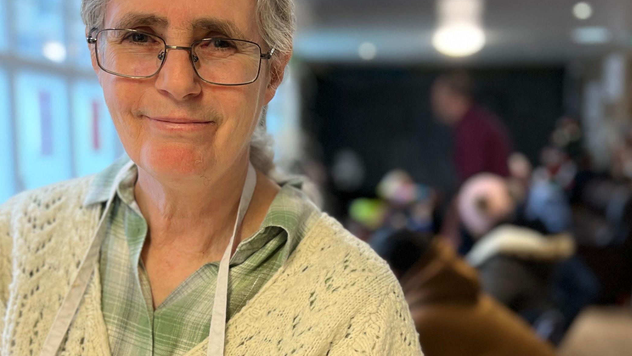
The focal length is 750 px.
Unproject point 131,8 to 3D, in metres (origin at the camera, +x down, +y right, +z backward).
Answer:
(-0.19, -0.21, -0.84)

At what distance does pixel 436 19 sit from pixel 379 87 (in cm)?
656

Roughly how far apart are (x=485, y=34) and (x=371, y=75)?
5132mm

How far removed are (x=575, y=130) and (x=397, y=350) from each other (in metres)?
10.2

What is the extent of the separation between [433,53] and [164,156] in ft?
34.7

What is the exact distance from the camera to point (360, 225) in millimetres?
5546

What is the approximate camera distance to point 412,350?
0.91 metres

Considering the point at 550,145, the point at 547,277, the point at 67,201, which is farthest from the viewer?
the point at 550,145

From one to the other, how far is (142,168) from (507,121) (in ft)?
41.4

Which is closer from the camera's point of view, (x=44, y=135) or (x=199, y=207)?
(x=199, y=207)

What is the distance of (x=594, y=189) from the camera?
763cm

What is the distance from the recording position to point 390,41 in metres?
8.93

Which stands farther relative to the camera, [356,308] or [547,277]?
[547,277]

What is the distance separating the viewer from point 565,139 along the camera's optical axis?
10.7 metres

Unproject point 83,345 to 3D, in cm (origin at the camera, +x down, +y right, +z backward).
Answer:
(20, -28, -90)

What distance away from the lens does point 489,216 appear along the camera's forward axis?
13.3ft

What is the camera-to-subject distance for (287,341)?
0.86 meters

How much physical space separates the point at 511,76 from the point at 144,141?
12.8 metres

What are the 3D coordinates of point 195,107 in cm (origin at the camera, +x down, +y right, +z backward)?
(-8, -14, -84)

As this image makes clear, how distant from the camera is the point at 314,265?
0.91m

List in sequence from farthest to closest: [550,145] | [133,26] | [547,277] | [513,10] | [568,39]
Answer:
[550,145], [568,39], [513,10], [547,277], [133,26]

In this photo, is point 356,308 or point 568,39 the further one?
point 568,39

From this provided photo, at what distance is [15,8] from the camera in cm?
308
